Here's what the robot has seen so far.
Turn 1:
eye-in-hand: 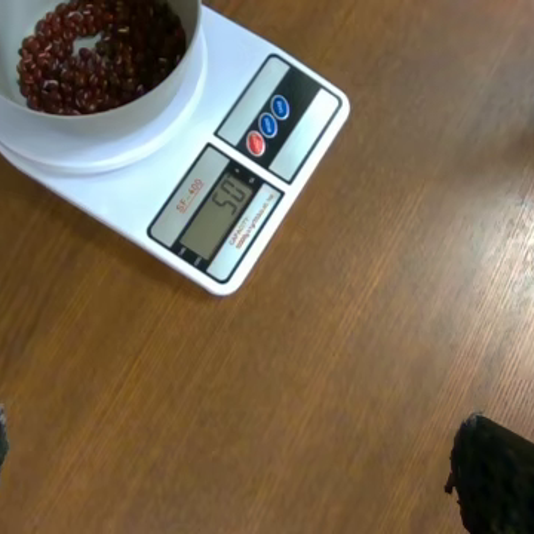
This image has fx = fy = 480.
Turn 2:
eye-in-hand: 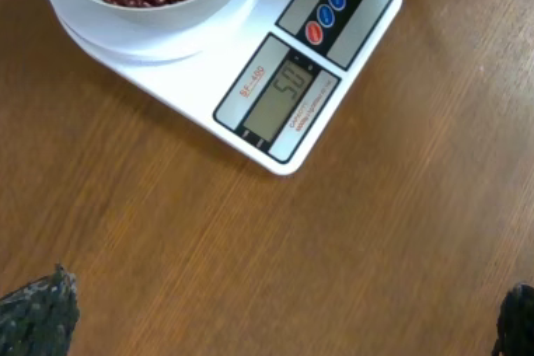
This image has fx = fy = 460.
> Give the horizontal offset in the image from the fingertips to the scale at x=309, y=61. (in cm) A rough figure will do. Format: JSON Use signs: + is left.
{"left_cm": -1}
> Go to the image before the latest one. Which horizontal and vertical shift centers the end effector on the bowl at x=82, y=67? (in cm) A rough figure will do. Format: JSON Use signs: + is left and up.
{"left_cm": 9, "up_cm": 5}
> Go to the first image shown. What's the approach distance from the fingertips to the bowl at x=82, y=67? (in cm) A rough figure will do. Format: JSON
{"value_cm": 22}
